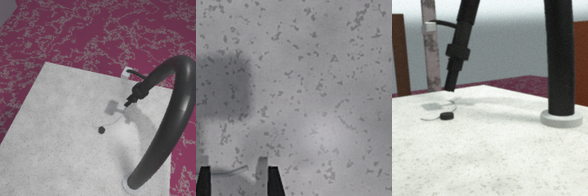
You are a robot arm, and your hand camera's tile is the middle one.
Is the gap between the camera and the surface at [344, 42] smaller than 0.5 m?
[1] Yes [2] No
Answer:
1
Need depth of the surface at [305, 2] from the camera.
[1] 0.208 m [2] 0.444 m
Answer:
1
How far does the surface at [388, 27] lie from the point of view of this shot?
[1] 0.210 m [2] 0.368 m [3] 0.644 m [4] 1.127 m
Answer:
1
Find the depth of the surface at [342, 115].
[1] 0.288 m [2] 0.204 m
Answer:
2
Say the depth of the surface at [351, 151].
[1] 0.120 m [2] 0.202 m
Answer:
2
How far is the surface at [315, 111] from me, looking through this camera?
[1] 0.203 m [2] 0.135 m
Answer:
1
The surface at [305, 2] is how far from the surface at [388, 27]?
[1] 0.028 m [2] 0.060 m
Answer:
2
